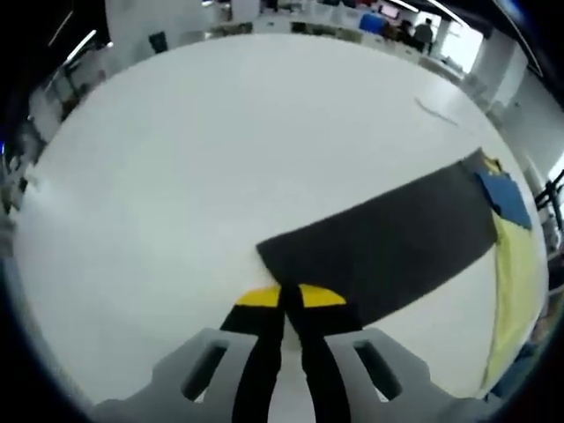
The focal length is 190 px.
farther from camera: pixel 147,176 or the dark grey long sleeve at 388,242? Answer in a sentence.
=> Pixel 147,176 is further.
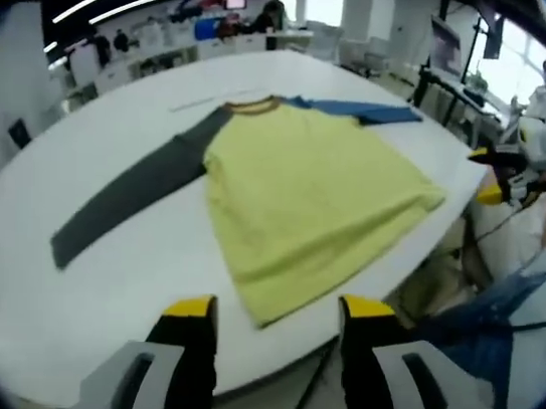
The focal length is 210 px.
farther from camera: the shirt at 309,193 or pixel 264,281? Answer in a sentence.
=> The shirt at 309,193 is further.
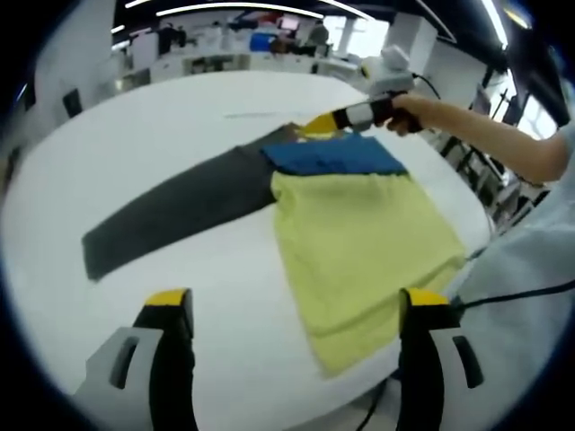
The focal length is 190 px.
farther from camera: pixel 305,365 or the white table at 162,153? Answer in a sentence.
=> The white table at 162,153 is further.
